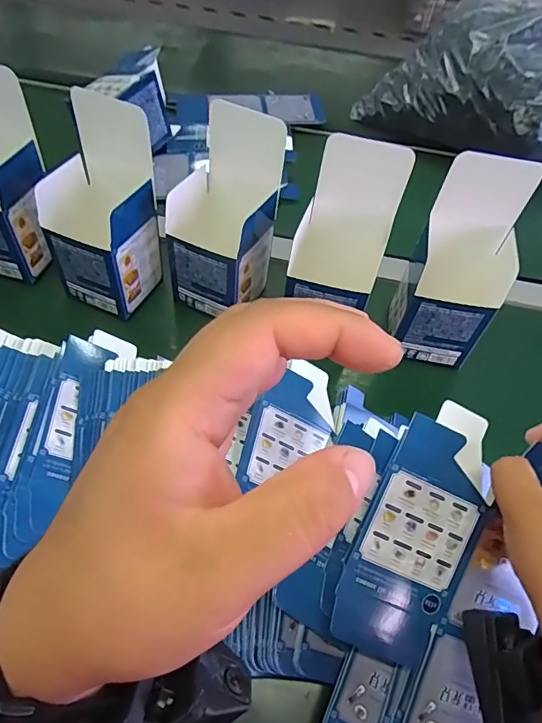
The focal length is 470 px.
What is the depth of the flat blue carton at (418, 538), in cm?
32.4
